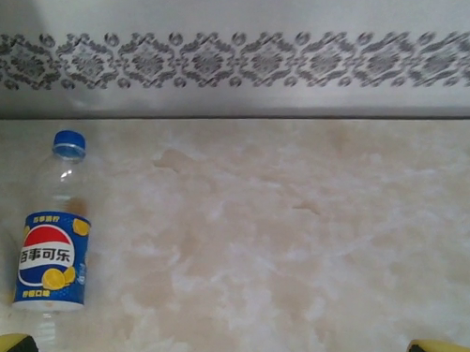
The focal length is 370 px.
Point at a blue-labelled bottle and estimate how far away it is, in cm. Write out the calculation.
Position in the image: (52, 260)
Endpoints: (21, 250), (86, 259)
Span in pixels = √((86 − 21)² + (259 − 250)²) = 66 px
Actual span ≈ 5.3 cm
Depth = focal length × actual span / span in pixels = 370 × 5.3 / 66 = 29.7 cm
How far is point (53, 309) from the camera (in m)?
0.316
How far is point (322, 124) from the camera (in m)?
0.429
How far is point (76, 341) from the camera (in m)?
0.335
